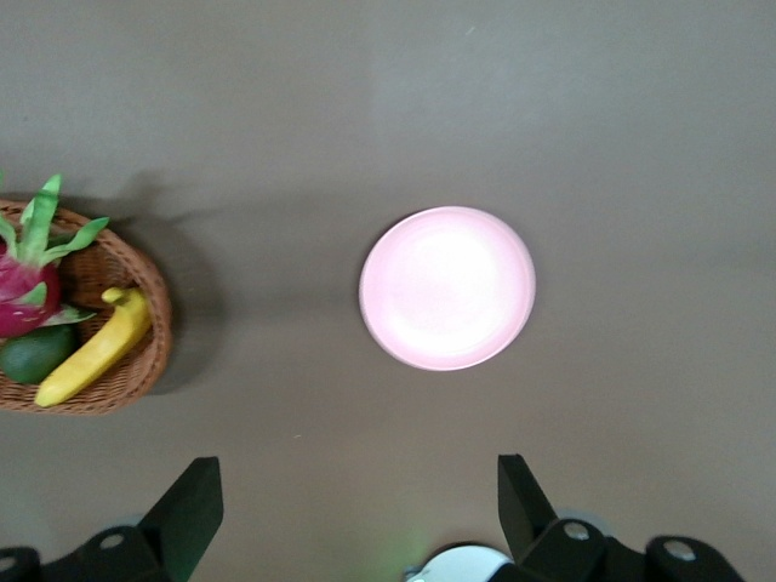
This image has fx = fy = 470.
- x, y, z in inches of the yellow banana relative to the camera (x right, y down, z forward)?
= (-11.6, 1.4, 20.5)
